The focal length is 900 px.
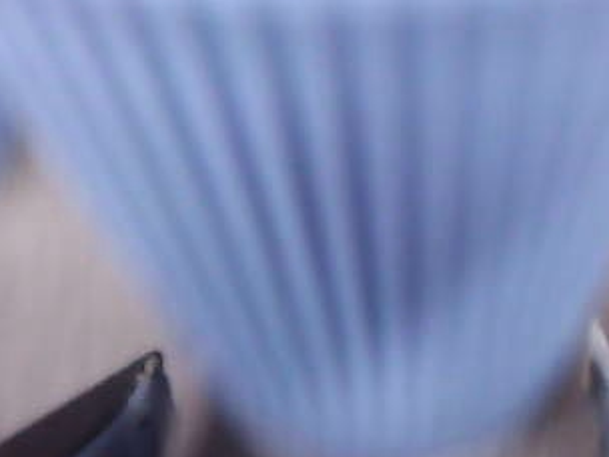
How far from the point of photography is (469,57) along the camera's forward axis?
7.3cm

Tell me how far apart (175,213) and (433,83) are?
0.103ft

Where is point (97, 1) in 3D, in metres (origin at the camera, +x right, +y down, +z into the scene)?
(-0.023, -0.025, 0.101)

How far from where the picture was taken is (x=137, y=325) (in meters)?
0.156

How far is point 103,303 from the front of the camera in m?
0.160

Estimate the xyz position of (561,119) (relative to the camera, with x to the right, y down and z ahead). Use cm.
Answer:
(2.3, -1.0, 8.0)

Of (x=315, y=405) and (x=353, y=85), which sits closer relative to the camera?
(x=353, y=85)

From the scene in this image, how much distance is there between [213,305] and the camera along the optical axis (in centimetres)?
9.8

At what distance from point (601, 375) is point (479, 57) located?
2.64 inches

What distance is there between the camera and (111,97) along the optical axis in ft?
0.309

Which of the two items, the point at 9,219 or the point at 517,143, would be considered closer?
the point at 517,143

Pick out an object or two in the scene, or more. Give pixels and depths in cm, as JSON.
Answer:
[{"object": "cup", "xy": [331, 87], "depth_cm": 7.5}]

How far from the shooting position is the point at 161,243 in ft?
0.315

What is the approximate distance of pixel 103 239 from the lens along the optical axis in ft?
0.556

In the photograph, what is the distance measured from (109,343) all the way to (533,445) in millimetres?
71

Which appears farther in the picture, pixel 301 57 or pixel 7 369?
pixel 7 369

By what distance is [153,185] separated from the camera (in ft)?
0.302
